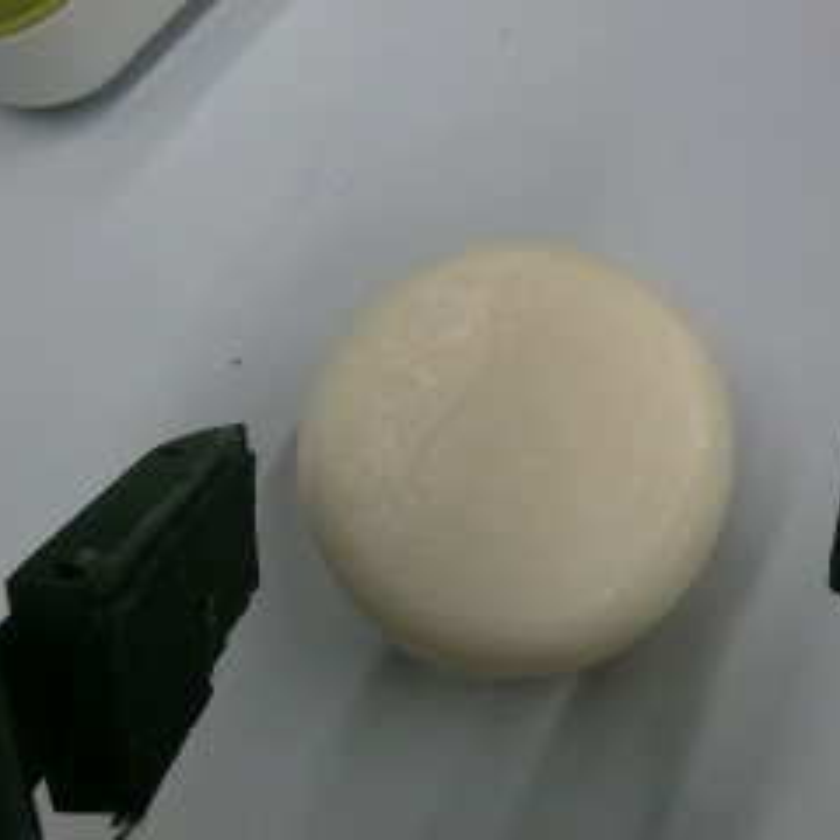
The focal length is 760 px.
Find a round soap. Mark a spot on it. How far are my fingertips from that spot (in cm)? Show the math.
Where the fingertips would meet: pixel (544, 470), depth ≈ 11.4 cm
Round soap: pixel (519, 425), depth ≈ 10.8 cm
Forward = object depth - fingertip depth = 10.8 - 11.4 = -0.6 cm
Right of the fingertips ≈ -0.4 cm
Down from the fingertips ≈ -0.7 cm
Straight-line distance = √(forward² + right² + down²) = √((-0.6)² + (-0.4)² + (-0.7)²) = 1.0 cm
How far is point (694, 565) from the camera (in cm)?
10.5
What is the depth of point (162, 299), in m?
0.162
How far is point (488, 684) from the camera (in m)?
0.134
